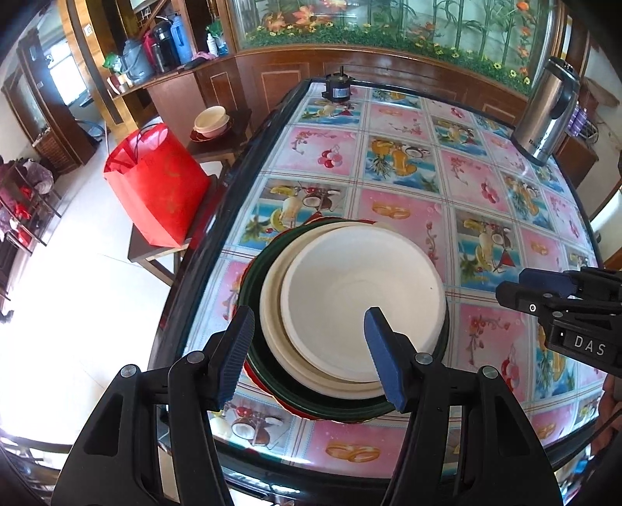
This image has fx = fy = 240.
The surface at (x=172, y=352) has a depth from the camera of 9.1 in.
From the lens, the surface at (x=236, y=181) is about 13.8 in away.
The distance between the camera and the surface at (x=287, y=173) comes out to 14.0 in.
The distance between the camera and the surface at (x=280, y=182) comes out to 13.7 in.
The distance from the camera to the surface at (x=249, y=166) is 14.5 in.
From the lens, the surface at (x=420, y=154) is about 14.4 in away.
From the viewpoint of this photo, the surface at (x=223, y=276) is 11.0 in away.
